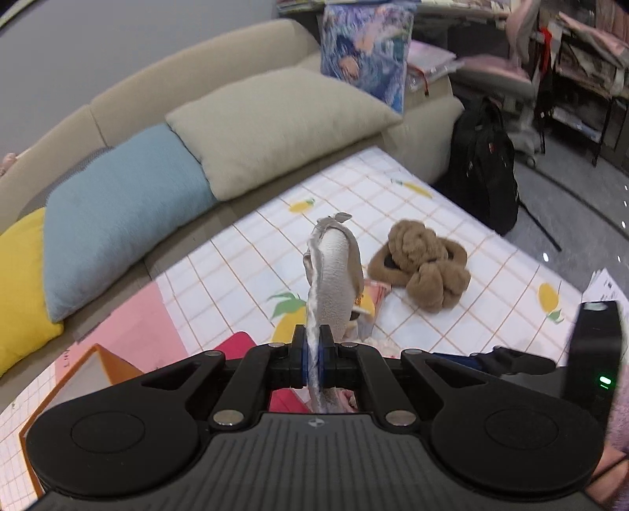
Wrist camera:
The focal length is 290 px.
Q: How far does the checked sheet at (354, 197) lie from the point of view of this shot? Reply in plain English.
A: 50.0cm or so.
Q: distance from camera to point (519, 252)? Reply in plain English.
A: The depth is 39.4cm.
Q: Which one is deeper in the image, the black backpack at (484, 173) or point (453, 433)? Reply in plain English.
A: The black backpack at (484, 173) is the farther one.
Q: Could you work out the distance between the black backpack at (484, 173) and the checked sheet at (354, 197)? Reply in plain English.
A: Approximately 47.4cm.
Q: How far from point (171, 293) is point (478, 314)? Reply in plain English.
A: Close to 44.6cm.
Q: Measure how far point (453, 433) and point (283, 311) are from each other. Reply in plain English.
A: Around 34.0cm, point to point.
